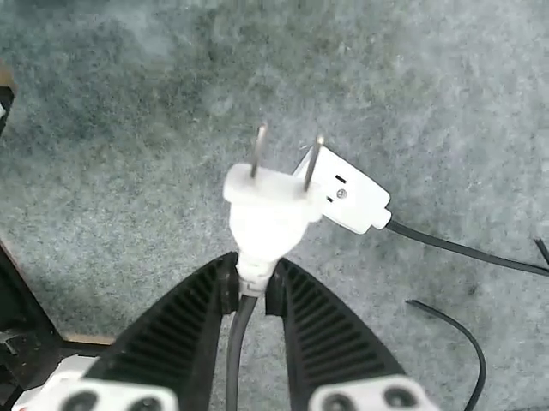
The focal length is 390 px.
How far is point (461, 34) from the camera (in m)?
0.205
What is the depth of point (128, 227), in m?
0.222
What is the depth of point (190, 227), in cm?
22.5
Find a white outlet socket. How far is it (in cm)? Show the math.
Pixel: (355, 205)
Edges: (330, 218), (363, 173)
Size in pixels = √((363 - 330)² + (218 - 173)²) = 56 px
Physical size ≈ 3.0 cm
Distance from the camera = focal length · physical size / size in pixels = 390 · 3.0 / 56 = 20.9 cm
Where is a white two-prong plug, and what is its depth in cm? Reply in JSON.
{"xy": [275, 205], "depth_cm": 11.3}
